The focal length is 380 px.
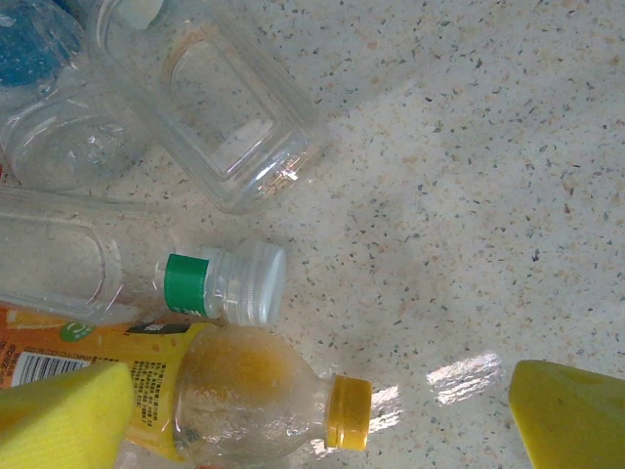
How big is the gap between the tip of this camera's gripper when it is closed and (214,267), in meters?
0.09

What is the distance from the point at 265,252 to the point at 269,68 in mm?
77

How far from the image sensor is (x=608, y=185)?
7.06 inches

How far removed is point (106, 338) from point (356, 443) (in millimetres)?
122

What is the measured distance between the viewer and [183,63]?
205 mm

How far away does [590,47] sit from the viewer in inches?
6.95

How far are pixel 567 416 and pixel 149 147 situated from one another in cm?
21.9

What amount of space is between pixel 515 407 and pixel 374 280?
0.365 ft

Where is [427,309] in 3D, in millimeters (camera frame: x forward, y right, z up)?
(197, 58, -36)

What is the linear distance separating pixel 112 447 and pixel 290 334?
0.421 feet

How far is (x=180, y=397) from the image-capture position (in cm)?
15.7

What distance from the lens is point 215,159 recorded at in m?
0.15

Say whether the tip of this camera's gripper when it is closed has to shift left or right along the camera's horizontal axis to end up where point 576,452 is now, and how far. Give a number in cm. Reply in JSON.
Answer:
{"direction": "right", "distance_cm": 4.8}

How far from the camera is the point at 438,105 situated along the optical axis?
189 mm

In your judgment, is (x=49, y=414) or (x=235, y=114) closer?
(x=49, y=414)

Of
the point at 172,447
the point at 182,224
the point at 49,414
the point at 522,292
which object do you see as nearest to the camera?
the point at 49,414

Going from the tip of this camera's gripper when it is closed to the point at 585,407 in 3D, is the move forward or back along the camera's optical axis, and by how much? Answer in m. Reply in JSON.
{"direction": "back", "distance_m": 0.025}

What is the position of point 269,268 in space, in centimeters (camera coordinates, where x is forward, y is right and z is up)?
(16.8, -2.0, -1.3)

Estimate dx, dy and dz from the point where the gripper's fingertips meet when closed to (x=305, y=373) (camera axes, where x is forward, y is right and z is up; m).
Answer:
(0.081, -0.005, -0.027)

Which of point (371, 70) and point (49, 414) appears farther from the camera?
point (371, 70)

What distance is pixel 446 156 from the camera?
19.0 cm

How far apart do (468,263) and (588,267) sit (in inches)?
2.20

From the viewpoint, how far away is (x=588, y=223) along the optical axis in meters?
0.18

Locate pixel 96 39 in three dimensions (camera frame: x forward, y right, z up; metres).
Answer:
(0.157, -0.091, 0.083)

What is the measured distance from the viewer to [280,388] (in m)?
0.16

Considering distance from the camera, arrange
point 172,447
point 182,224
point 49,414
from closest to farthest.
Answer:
point 49,414
point 172,447
point 182,224

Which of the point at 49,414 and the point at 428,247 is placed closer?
the point at 49,414
